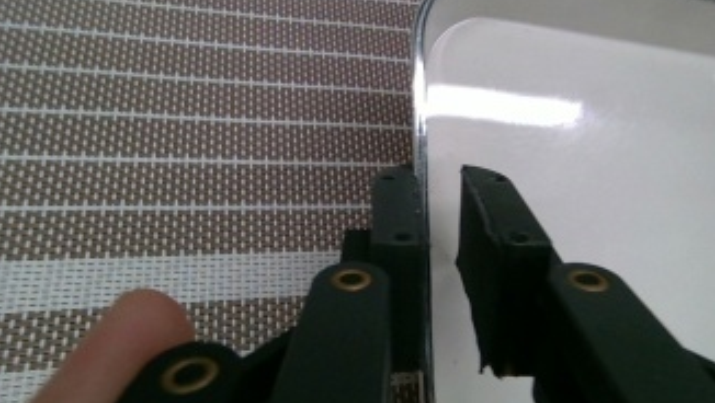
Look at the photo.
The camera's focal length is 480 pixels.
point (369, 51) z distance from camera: 15 cm
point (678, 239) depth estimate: 14 cm
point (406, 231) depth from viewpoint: 8 cm
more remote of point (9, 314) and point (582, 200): point (582, 200)
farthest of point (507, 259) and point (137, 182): point (137, 182)
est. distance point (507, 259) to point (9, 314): 10 cm
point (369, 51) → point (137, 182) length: 8 cm
